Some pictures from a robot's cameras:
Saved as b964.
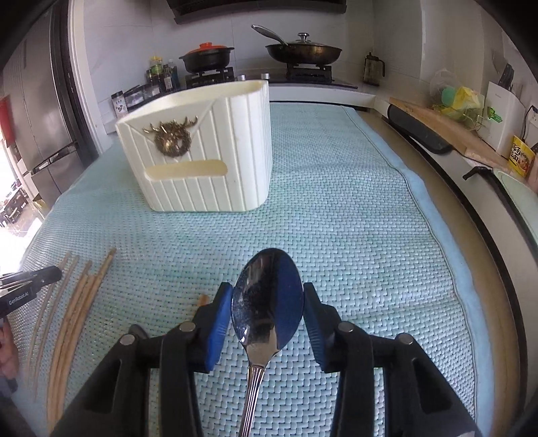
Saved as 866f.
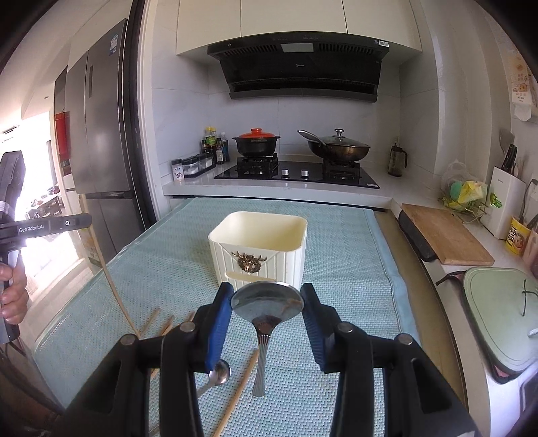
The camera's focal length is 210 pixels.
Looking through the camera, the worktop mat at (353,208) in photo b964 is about 8.8 inches away.
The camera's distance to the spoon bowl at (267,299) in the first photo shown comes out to 3.8 inches.
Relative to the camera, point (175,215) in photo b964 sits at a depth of 9.2 inches.
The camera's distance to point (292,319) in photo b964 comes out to 3.8 inches.
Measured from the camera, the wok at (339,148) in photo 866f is 32.0 inches away.
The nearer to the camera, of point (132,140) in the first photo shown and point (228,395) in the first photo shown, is point (228,395) in the first photo shown.
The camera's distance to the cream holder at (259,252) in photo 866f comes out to 12.4 inches.
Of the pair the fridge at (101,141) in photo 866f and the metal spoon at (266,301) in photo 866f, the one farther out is the fridge.
